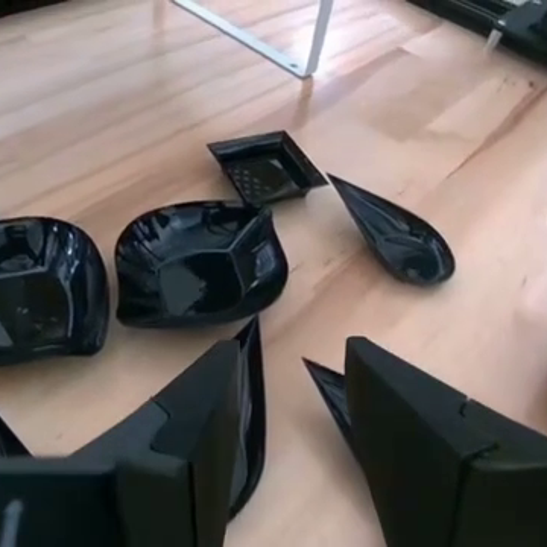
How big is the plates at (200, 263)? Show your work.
Real size ≈ 9.0 cm
Edge pixels: (116, 266), (286, 261)
Apparent size = sqrt((286 - 116)^2 + (266 - 261)^2) = 170 px
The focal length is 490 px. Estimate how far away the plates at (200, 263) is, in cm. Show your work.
Depth = focal length * real size / apparent size = 490 * 9.0 / 170 = 25.9 cm
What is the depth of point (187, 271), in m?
0.27
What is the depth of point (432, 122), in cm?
43.1
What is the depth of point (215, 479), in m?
0.07
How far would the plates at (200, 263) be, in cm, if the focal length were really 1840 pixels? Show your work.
Depth = focal length * real size / apparent size = 1840 * 9.0 / 170 = 97.4 cm
